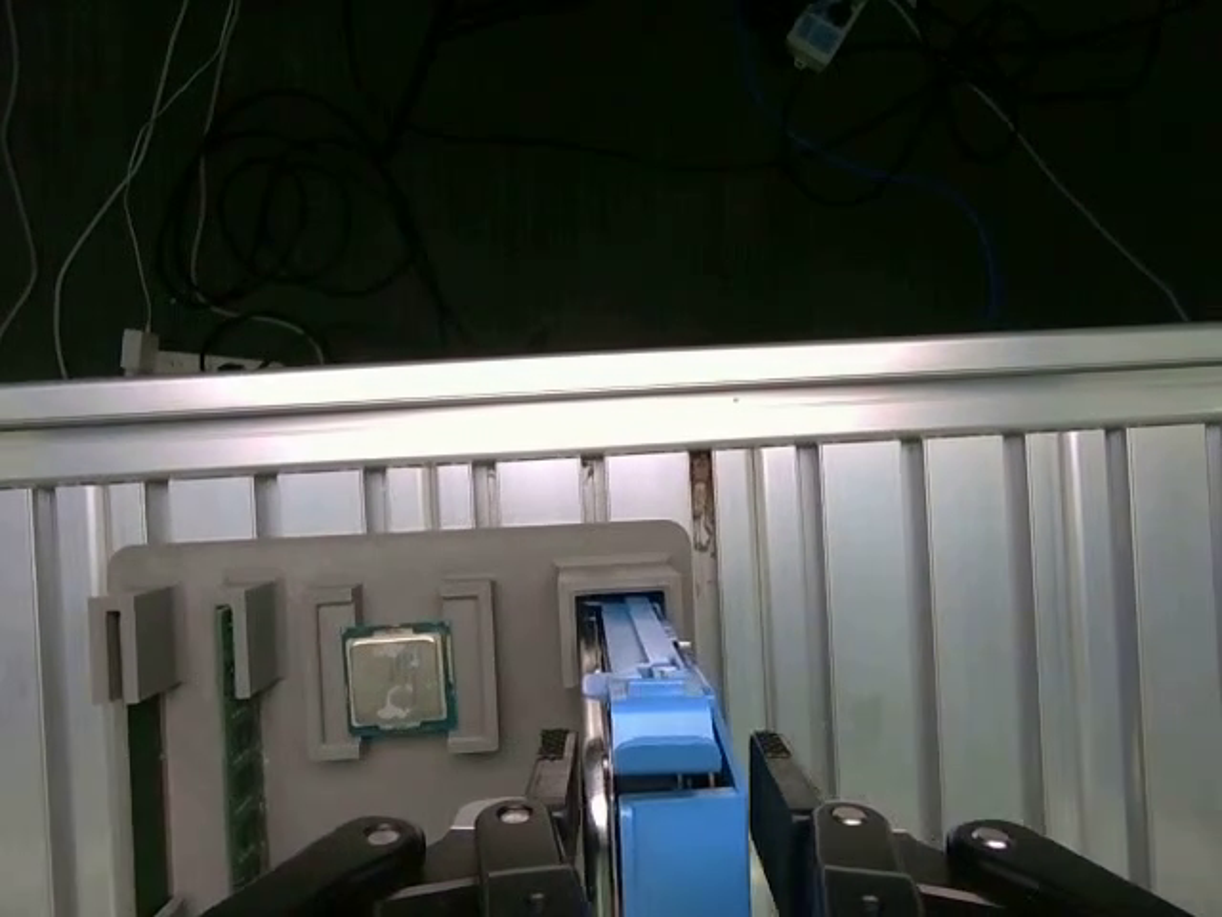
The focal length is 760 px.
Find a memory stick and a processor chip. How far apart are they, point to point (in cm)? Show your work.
Memory stick: at (237, 763), depth: about 24.5 cm
Processor chip: at (396, 679), depth: about 25.5 cm
Difference in the image plane: about 5.6 cm
Depth difference = 25.5 - 24.5 = 1.0 cm
Straight-line distance = sqrt(difference in the image plane^2 + depth difference^2) = sqrt(5.6^2 + 1.0^2) = 5.7 cm
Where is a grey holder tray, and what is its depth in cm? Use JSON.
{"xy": [514, 572], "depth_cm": 26.9}
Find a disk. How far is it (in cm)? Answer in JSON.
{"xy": [674, 820], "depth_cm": 11.8}
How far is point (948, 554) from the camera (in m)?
0.283
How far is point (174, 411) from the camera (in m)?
0.273
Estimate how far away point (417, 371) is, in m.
0.276
